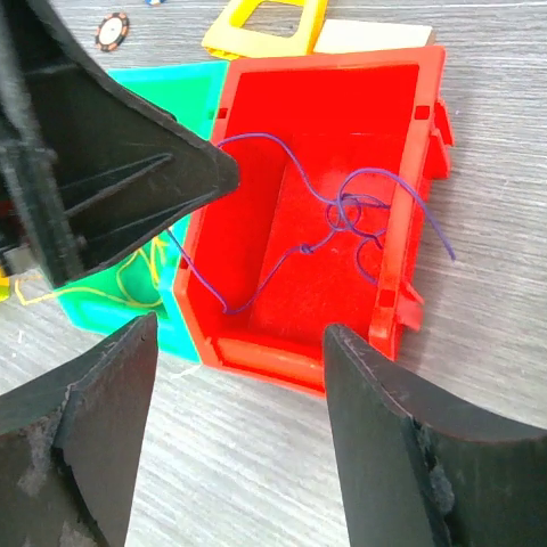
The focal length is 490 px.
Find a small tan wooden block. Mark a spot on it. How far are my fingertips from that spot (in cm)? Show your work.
Where the fingertips would meet: pixel (237, 331), depth: about 14.9 cm
Small tan wooden block: pixel (347, 37), depth: about 33.1 cm
Ahead = object depth - fingertip depth = 33.1 - 14.9 = 18.2 cm
Right of the fingertips: about 7.0 cm
Down from the fingertips: about -17.8 cm
Straight-line distance = sqrt(ahead^2 + right^2 + down^2) = sqrt(18.2^2 + 7.0^2 + (-17.8)^2) = 26.4 cm
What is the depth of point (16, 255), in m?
0.149
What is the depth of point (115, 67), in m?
0.459
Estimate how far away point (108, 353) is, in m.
0.112
